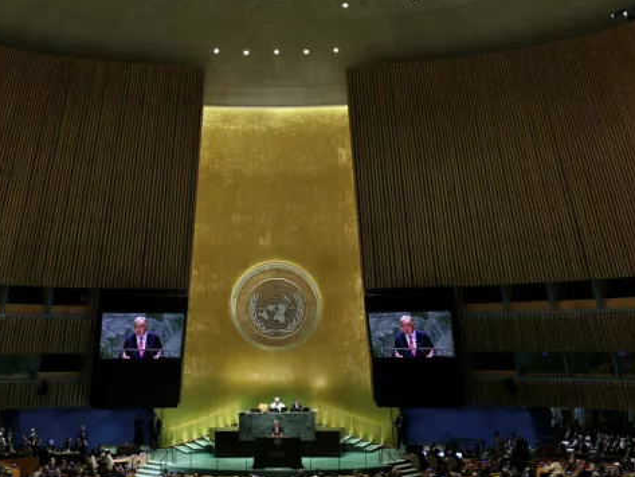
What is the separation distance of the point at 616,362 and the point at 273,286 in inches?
398

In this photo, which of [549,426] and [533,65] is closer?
[533,65]

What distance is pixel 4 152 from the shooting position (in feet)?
64.5

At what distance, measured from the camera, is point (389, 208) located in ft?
73.1

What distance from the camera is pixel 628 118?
1892 cm

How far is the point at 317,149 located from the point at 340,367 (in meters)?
6.80

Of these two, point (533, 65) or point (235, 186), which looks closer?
point (533, 65)

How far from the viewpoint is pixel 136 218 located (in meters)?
21.7

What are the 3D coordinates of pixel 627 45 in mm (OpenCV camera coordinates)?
(6772, -4247, 18535)

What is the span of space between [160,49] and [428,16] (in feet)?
23.2

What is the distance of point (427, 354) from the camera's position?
2179cm

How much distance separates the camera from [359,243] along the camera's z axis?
79.7 feet

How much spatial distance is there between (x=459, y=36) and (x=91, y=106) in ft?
31.6

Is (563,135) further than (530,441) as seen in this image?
No

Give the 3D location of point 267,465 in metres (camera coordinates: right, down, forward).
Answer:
(-1.28, 5.73, 21.34)

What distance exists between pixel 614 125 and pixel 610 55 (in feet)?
5.15

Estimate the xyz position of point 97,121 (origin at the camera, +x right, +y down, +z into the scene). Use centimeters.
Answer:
(-567, -301, 2107)

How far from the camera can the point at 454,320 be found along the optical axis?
21.9 meters

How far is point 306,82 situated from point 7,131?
8.77 meters

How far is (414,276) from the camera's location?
2208cm

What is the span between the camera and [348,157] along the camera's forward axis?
26.4m
